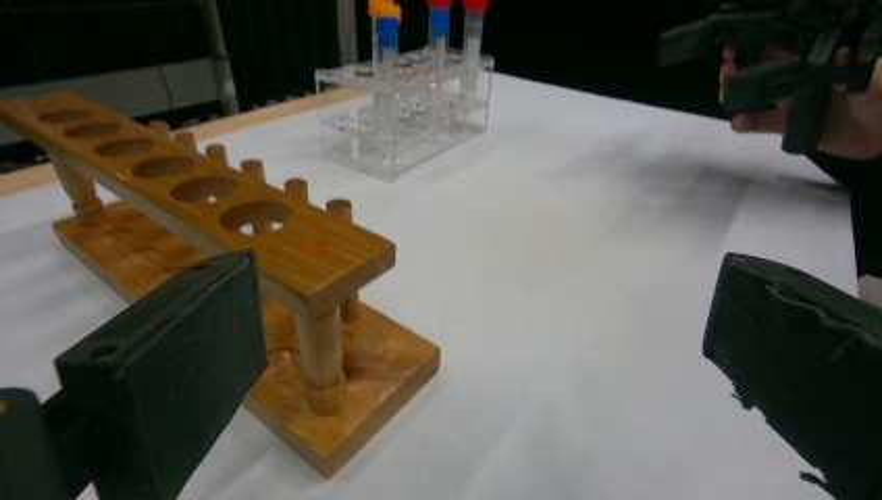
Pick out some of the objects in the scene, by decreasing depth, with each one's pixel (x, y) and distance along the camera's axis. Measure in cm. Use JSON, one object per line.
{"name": "test tube with red cap", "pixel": [473, 57], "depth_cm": 42.6}
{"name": "clear plastic tube rack", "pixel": [385, 115], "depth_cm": 35.6}
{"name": "test tube with blue cap", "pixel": [381, 107], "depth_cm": 35.5}
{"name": "wooden test tube rack", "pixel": [148, 207], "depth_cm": 15.6}

